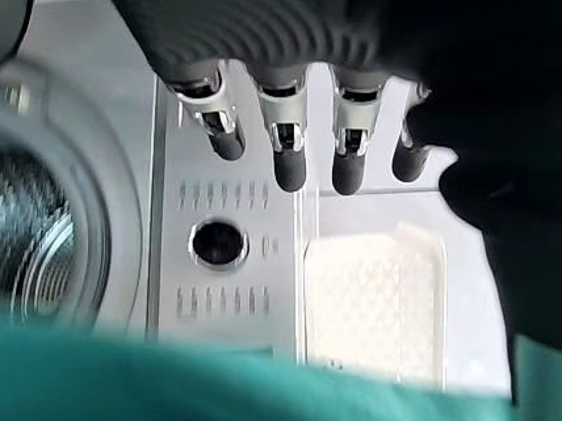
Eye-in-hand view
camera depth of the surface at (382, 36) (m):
0.072
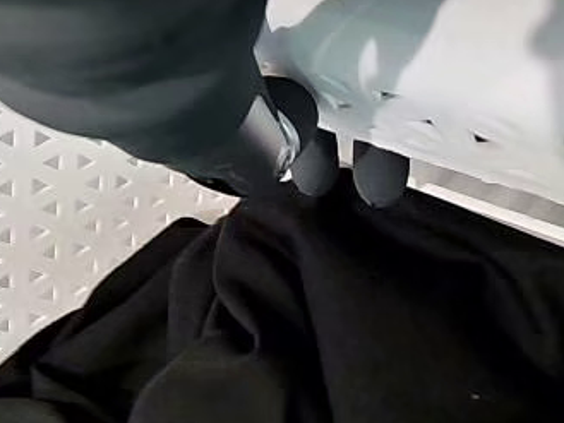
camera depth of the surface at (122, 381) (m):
0.191
